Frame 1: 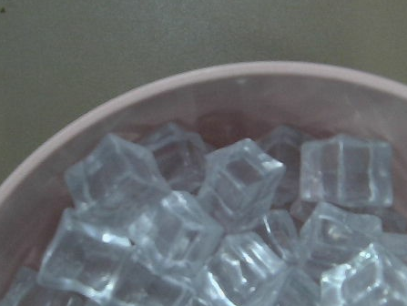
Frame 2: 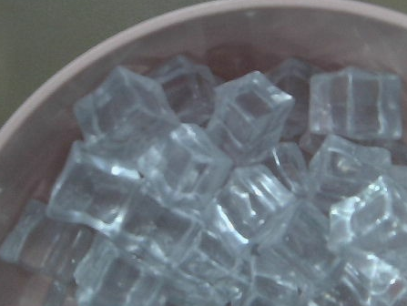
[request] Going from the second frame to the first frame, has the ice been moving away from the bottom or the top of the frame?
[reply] The top
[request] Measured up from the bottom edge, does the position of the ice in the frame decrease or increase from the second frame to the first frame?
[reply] Decrease
